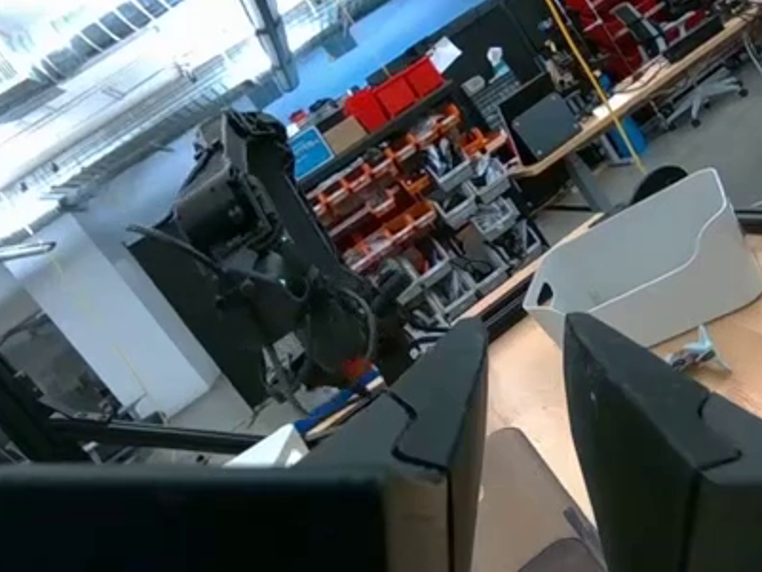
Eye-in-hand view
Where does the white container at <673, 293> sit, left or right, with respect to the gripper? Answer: right
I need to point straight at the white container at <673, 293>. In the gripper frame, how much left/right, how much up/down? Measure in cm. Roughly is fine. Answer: 16 centimeters to the right / 16 centimeters down
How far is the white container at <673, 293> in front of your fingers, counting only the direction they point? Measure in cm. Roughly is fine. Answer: 35 centimeters
